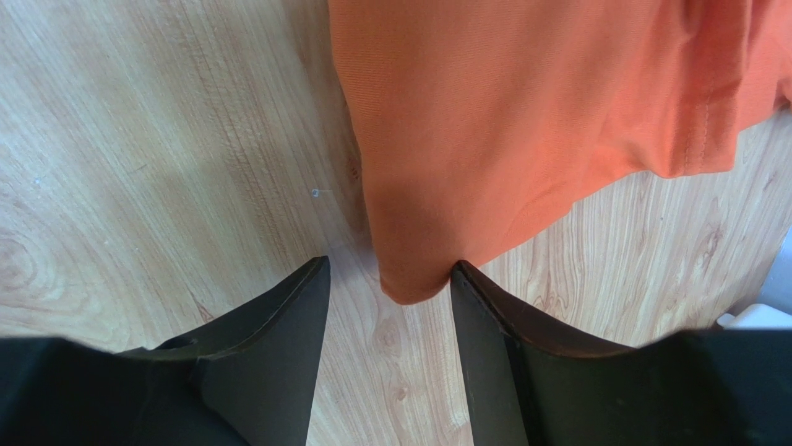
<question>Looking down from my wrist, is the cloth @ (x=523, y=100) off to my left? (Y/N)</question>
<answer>N.</answer>
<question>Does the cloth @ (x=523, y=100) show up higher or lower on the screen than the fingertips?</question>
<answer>Higher.</answer>
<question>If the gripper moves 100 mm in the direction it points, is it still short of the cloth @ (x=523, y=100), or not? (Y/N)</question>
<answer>N.</answer>
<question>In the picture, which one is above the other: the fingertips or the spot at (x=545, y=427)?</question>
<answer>The fingertips.</answer>
